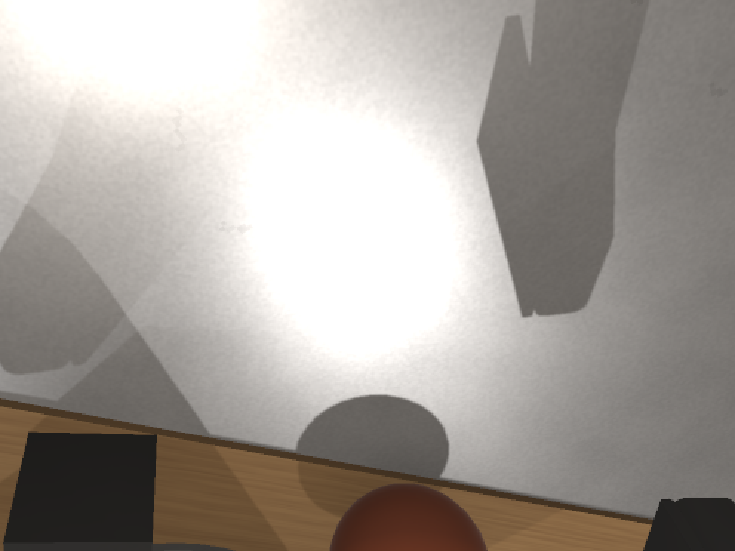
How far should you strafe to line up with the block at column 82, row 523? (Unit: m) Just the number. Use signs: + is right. -0.029
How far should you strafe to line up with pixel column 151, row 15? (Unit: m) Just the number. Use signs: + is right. -0.015
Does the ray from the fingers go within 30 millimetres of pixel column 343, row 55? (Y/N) N.
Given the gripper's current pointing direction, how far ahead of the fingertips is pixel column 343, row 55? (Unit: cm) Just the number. 1.9
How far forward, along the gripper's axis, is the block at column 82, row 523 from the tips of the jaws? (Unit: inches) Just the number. 0.2
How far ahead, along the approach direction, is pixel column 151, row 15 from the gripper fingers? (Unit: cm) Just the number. 1.5
